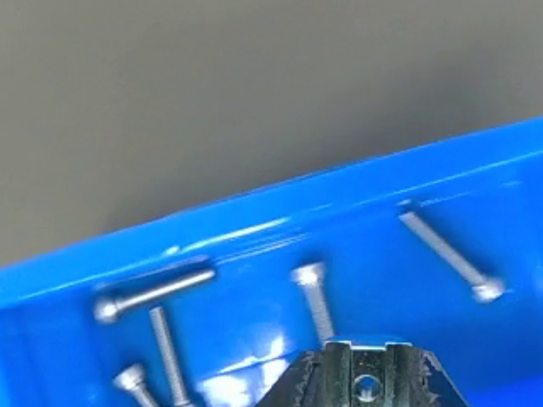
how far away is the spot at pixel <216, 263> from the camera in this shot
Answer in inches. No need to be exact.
The depth is 11 in.

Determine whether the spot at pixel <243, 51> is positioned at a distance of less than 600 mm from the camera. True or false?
true

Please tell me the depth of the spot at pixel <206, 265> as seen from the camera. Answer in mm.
Estimated at 273 mm.

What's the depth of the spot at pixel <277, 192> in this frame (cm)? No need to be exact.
Close to 19 cm.

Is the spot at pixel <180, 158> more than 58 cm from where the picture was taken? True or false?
false

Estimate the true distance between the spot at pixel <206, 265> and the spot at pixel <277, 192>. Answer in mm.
About 89 mm apart.

